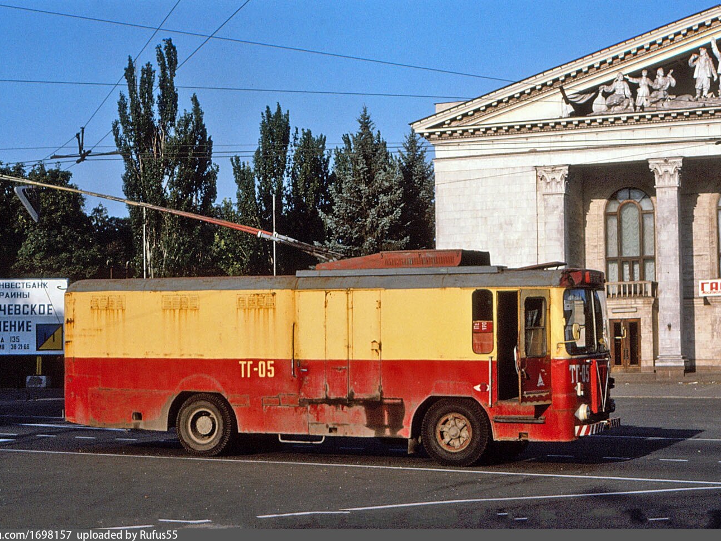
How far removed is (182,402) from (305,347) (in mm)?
2573

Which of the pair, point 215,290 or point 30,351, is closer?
point 215,290

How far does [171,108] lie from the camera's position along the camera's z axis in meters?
50.1

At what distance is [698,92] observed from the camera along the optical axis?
149ft

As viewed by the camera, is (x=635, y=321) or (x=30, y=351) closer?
(x=30, y=351)

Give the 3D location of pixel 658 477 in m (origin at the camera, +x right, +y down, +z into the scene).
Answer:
(3.91, 2.71, 13.53)

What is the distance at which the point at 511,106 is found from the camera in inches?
1901

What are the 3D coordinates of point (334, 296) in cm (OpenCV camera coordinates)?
(-40, 40, 1614)

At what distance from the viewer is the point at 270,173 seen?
59.4 m

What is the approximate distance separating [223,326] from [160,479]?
11.1 ft

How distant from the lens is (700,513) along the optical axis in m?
10.7

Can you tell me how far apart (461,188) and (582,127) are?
249 inches

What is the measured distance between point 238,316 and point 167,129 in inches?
1390

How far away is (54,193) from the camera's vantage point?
75683 millimetres

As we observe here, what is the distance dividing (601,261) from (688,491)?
128 ft

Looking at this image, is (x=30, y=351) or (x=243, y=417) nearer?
(x=243, y=417)

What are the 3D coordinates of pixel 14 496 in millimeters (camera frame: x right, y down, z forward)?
(-4185, 2732, 12695)

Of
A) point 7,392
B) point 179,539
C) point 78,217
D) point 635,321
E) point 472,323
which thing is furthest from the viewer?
point 78,217

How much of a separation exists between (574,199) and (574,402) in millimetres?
36264

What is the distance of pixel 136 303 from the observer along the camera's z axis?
1756cm

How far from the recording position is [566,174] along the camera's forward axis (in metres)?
47.9

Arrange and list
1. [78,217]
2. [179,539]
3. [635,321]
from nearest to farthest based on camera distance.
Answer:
[179,539] < [635,321] < [78,217]

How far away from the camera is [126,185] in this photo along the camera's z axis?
49691 millimetres
